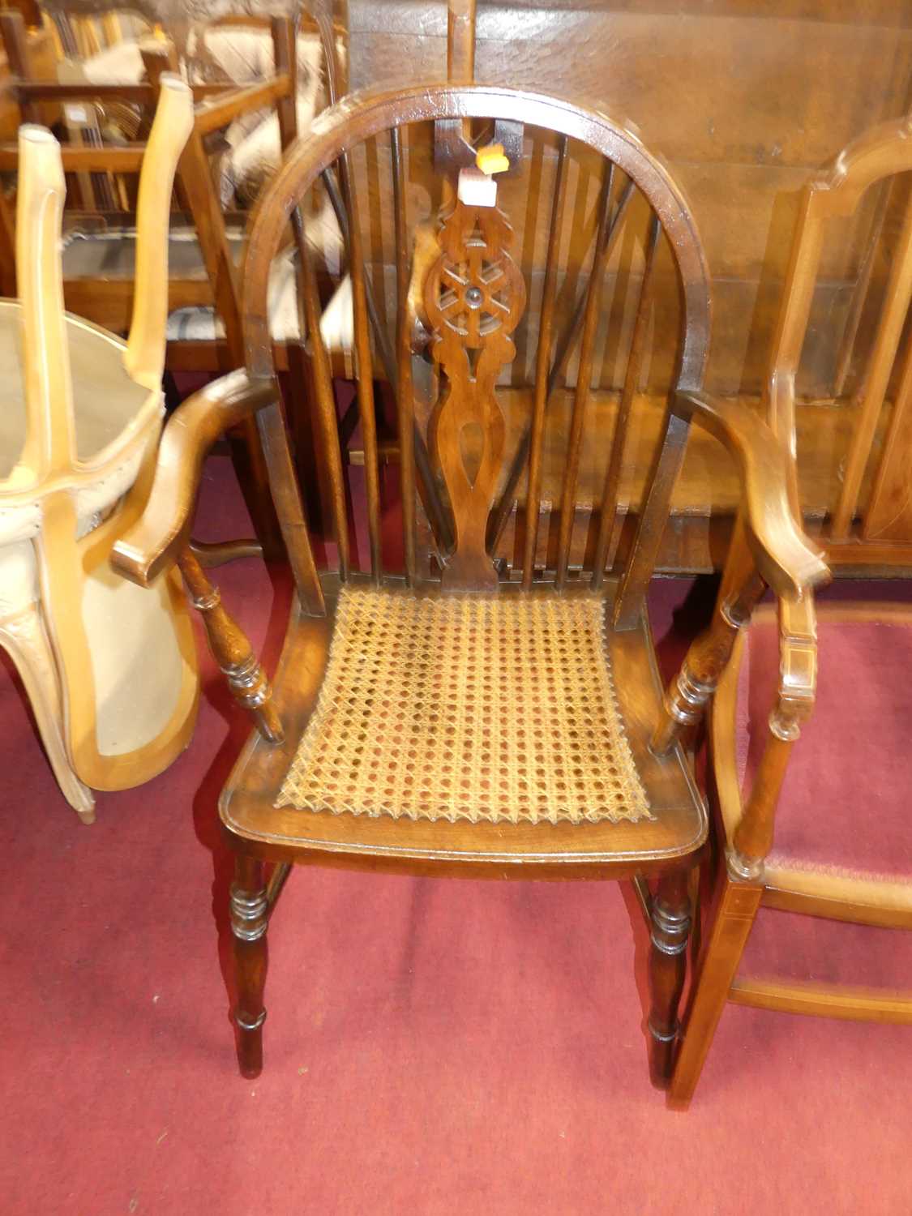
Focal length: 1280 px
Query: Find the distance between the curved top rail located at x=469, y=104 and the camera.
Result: The camera is 50.5 inches from the curved top rail located at x=469, y=104.
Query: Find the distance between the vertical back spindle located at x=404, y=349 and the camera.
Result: The camera is 56.2 inches from the vertical back spindle located at x=404, y=349.
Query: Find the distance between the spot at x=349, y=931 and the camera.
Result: The camera is 67.4 inches from the spot at x=349, y=931.
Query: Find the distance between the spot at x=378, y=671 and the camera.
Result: The camera is 57.2 inches from the spot at x=378, y=671.
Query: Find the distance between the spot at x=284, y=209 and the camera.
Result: The camera is 51.5 inches from the spot at x=284, y=209.
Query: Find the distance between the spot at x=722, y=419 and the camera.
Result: The camera is 51.3 inches from the spot at x=722, y=419.
